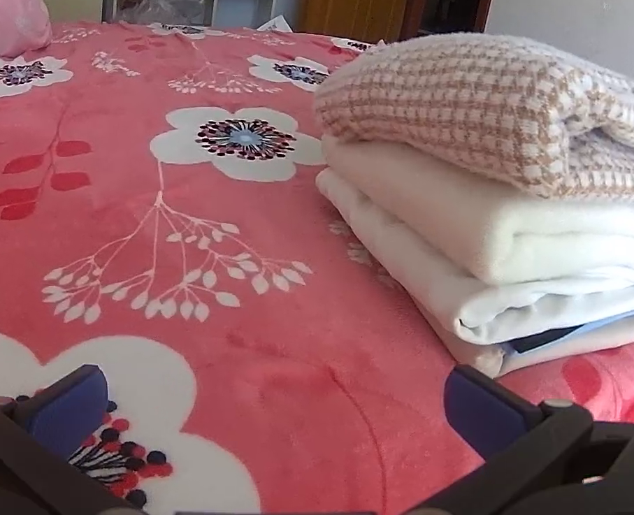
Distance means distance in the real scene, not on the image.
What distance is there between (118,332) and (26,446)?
0.285 m

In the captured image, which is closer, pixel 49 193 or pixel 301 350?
pixel 301 350

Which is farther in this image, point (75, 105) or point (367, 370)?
point (75, 105)

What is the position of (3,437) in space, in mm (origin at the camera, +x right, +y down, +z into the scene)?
(-53, 31, 75)

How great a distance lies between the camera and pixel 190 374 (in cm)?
32.3

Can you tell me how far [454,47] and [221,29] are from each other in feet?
3.996

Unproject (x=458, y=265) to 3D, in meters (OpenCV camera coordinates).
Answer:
(0.092, 0.006, 0.332)

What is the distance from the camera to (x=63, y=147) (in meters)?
0.591

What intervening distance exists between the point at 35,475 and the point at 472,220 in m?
0.287

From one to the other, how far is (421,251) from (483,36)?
15.8 centimetres

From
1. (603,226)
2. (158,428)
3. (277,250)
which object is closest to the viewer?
(158,428)

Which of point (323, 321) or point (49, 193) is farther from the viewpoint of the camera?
point (49, 193)

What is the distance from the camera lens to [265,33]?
139.6 cm

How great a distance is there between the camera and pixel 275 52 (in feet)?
3.893

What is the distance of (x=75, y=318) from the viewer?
1.133 ft

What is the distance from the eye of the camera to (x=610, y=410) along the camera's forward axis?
1.198ft

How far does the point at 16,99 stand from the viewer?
710mm

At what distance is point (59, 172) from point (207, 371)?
1.143 feet

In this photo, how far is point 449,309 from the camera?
1.059 feet

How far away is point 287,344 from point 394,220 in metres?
0.133

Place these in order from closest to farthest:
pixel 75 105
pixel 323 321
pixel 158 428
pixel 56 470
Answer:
pixel 56 470 < pixel 158 428 < pixel 323 321 < pixel 75 105

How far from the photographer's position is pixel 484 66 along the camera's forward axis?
0.289 m

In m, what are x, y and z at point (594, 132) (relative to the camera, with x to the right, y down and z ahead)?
(0.185, -0.081, 0.305)
